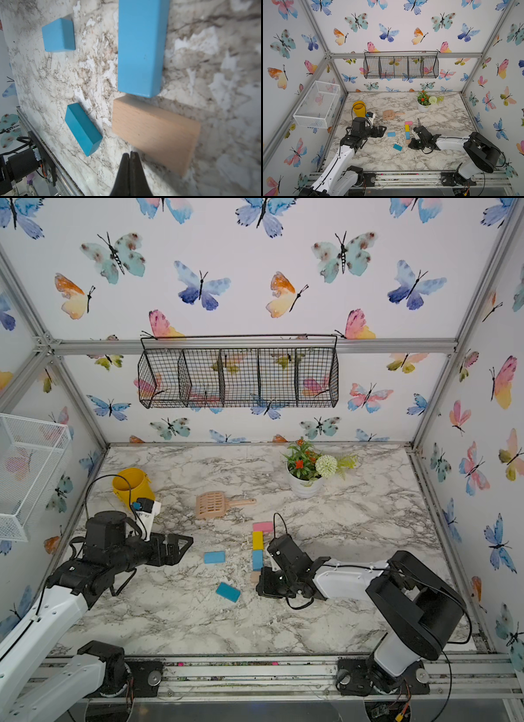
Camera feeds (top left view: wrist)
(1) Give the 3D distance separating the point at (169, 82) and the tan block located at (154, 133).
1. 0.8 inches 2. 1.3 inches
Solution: 2. 1.3 inches
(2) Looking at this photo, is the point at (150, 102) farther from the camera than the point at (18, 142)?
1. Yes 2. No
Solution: 2. No
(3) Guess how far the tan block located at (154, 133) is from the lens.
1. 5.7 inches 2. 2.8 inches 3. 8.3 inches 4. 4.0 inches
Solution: 2. 2.8 inches
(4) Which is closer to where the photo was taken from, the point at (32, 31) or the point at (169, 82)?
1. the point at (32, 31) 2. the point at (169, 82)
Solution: 2. the point at (169, 82)
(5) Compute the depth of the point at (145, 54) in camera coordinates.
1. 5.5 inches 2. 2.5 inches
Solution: 2. 2.5 inches
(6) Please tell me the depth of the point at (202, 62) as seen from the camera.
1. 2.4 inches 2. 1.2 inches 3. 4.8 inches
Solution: 1. 2.4 inches
